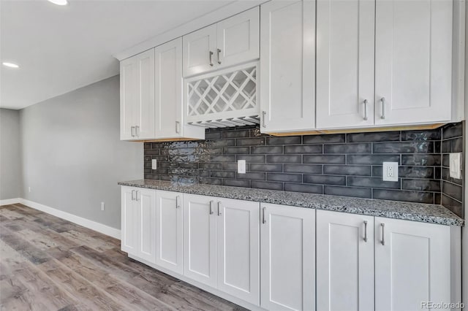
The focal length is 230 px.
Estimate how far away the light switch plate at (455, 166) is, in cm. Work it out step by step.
Edges: (455, 152), (455, 178)
Real span ≈ 13.8 cm
Apparent span = 178 − 152 = 26 px
Depth = focal length × real span ÷ apparent span = 230 × 13.8 ÷ 26 = 122.1 cm
